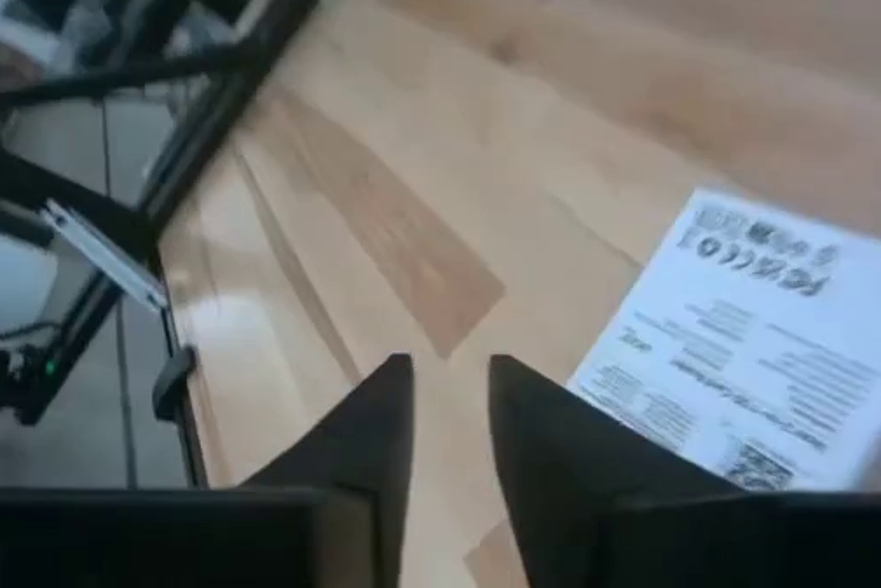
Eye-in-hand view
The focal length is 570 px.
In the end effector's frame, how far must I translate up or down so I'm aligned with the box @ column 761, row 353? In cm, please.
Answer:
down by 2.5 cm
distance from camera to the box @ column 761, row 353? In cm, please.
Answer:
roughly 16.8 cm
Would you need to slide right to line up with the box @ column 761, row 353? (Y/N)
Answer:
Y
